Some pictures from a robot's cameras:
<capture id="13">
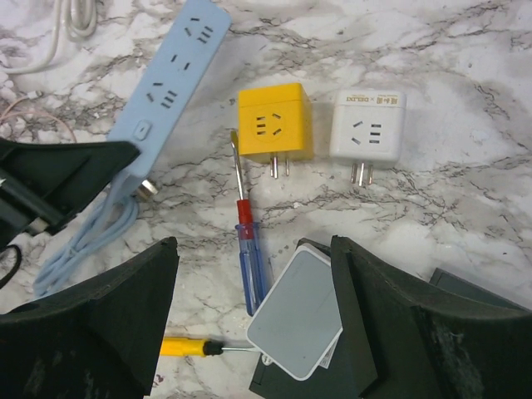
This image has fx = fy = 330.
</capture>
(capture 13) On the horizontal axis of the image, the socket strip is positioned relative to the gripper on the left.
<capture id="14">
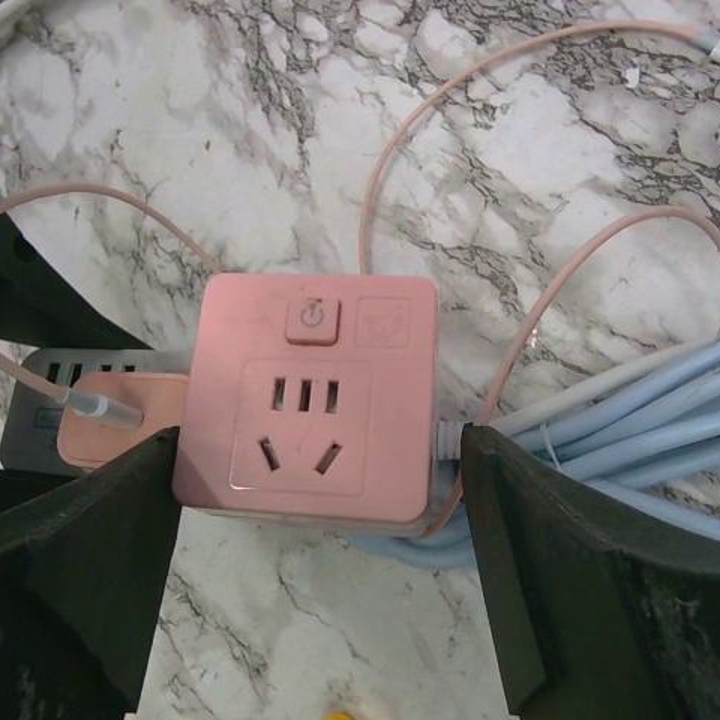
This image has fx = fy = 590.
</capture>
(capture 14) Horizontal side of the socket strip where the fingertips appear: right
